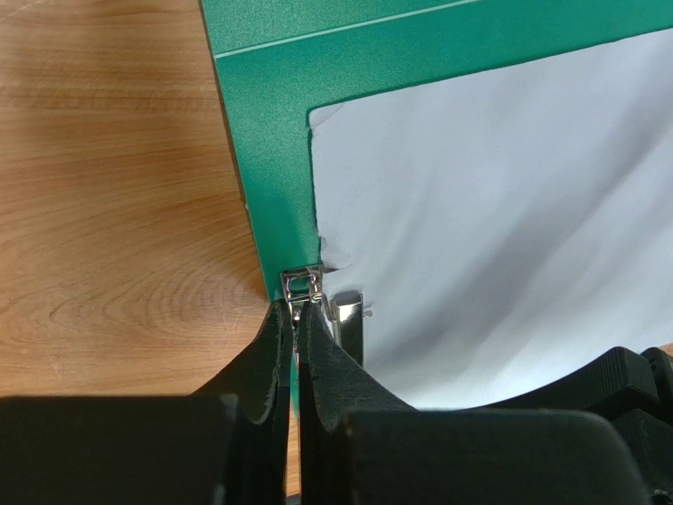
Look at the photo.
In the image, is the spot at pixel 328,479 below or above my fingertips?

The spot at pixel 328,479 appears below the fingertips in the image.

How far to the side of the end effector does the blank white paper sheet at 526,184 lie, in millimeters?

I'd say 77 millimeters right.

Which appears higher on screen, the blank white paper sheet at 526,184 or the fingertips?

In the picture, the blank white paper sheet at 526,184 appears higher than the fingertips.

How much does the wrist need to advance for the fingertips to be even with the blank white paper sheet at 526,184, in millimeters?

Roughly 35 millimeters.

